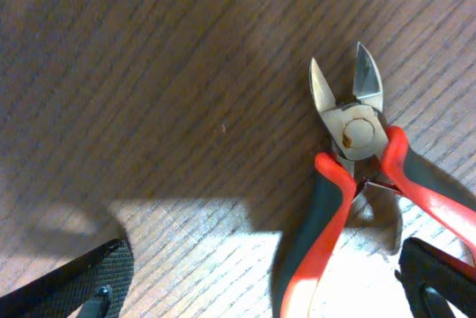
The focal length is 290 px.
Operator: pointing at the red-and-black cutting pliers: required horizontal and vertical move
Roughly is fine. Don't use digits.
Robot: three centimetres to the right, four centimetres up
